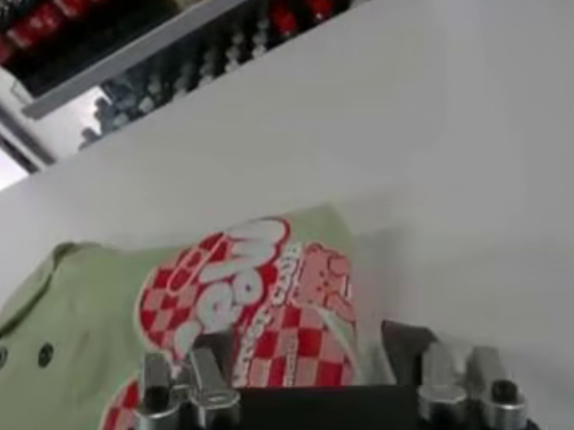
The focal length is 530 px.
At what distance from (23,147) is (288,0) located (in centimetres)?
147.5

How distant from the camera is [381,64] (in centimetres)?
40.1

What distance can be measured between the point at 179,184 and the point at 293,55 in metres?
0.156

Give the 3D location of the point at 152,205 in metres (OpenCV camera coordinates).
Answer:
(-0.112, -0.008, 0.447)

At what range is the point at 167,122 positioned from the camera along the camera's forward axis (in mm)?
539

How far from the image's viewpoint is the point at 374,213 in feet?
0.991

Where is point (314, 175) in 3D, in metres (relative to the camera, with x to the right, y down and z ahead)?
(0.018, -0.027, 0.356)

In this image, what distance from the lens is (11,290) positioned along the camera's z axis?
0.485 meters

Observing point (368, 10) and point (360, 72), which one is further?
point (368, 10)

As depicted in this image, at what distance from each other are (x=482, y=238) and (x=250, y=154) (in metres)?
0.215

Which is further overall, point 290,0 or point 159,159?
point 290,0

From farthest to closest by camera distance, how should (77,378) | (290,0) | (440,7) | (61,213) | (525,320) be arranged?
(290,0), (61,213), (440,7), (77,378), (525,320)

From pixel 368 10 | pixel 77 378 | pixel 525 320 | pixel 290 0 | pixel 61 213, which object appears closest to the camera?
pixel 525 320

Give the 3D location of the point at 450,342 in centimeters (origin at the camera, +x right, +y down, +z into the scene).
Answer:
(7.0, 5.5, 22.4)

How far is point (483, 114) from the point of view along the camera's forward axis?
30.8 centimetres

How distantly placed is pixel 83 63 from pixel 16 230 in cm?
68.4

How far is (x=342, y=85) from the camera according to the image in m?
0.409

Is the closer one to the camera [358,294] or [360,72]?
[358,294]

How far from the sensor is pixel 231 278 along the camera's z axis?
0.910 feet

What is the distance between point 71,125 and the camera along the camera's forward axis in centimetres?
207.4

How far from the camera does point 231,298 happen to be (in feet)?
0.881

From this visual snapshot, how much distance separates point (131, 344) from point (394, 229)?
15.6 centimetres

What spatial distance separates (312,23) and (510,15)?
76.8 cm
